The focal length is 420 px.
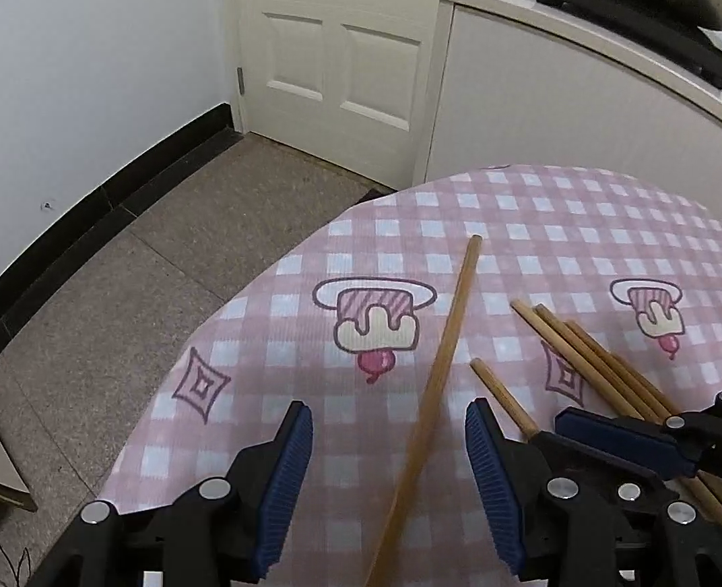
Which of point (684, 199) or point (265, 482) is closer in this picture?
point (265, 482)

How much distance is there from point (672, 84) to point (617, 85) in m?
0.061

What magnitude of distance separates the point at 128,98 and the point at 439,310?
1363 mm

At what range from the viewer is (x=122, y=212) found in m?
1.235

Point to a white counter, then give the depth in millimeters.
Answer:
[621,45], 298 millimeters

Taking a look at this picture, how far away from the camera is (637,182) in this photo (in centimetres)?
25.9

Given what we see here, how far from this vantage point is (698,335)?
17.5 cm

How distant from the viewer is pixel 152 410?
150mm

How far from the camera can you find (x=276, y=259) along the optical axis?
1.130 metres

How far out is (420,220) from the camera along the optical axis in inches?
8.55

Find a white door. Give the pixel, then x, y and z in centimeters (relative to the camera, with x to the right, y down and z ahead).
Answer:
(345, 3), at (-5.4, -77.9, 92.4)

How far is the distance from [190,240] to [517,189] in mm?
1117

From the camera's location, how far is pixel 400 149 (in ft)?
3.920

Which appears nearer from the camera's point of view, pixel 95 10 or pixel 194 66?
pixel 95 10

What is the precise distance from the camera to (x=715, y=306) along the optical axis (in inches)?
7.39

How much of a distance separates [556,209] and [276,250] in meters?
0.988

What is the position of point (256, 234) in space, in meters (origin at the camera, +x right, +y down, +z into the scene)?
(-0.305, -0.174, 1.186)

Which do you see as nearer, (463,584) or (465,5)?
(463,584)

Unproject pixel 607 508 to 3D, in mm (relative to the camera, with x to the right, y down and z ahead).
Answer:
(47, 41, 62)

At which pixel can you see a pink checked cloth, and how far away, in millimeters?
[555,226], 220 millimeters
